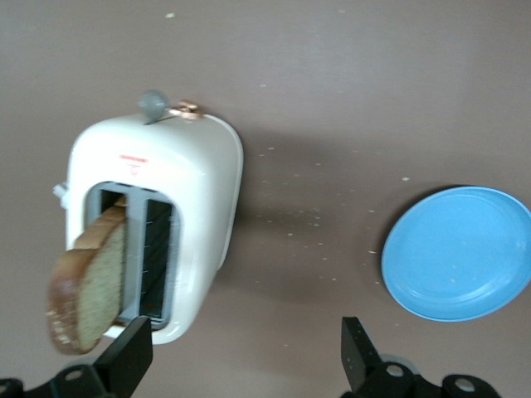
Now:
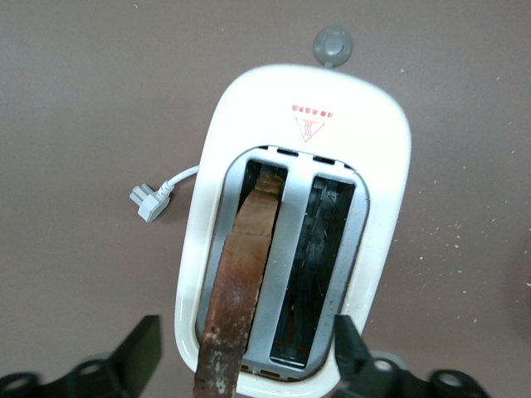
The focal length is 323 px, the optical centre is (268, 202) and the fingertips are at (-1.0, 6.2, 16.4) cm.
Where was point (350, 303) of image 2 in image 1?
[180, 281]
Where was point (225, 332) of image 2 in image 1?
[59, 311]
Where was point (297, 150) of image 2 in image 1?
[129, 184]
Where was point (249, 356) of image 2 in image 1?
[123, 316]
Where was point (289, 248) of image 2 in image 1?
[138, 246]
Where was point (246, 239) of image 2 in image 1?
[74, 254]
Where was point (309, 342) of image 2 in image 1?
[163, 306]
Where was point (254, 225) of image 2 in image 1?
[87, 242]
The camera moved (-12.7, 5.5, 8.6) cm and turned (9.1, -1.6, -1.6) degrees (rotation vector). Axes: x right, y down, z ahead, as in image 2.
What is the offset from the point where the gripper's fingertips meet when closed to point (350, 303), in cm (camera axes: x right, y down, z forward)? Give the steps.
In image 1: (180, 281)
Lens distortion: small
With the camera's turn undone = (180, 281) rotated by (-9.1, 1.6, 1.6) degrees = (182, 335)
Shift in x = 182 - 350 = -168 px
Pixels from centre = 182 - 268 = -86 px
Depth = (focal length * move right - pixels from centre * move ahead) / shift = (323 * (-12.7) - (-86) * 8.6) / (-168) = (-4102.1 - (-739.6)) / (-168) = -3362.5 / (-168) = 20.0 cm
Right of the camera = (x - centre x) * depth / focal length = (350 - 268) * 20.0 / 323 = 5.1 cm
Down from the camera = (y - centre y) * depth / focal length = (303 - 202) * 20.0 / 323 = 6.3 cm
Offset = (right, down, depth) - fingertips = (5.1, 6.3, 20.0) - (-1.0, 6.2, 16.4) = (6.1, 0.1, 3.6) cm
Would closing now pinch that exact spot? no
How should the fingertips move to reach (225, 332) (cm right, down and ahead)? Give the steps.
In image 1: (59, 311)
Lens distortion: small
With the camera's turn undone = (59, 311) rotated by (-9.1, 1.6, 1.6) degrees = (54, 363)
Shift in x = 54 - 225 = -171 px
Pixels from centre = 54 - 268 = -214 px
Depth = (focal length * move right - pixels from centre * move ahead) / shift = (323 * (-12.7) - (-214) * 8.6) / (-171) = (-4102.1 - (-1840.4)) / (-171) = -2261.7 / (-171) = 13.2 cm
Right of the camera = (x - centre x) * depth / focal length = (225 - 268) * 13.2 / 323 = -1.8 cm
Down from the camera = (y - centre y) * depth / focal length = (332 - 202) * 13.2 / 323 = 5.3 cm
Offset = (right, down, depth) - fingertips = (-1.8, 5.3, 13.2) - (-1.0, 6.2, 16.4) = (-0.8, -0.9, -3.2) cm
Would closing now pinch that exact spot? maybe
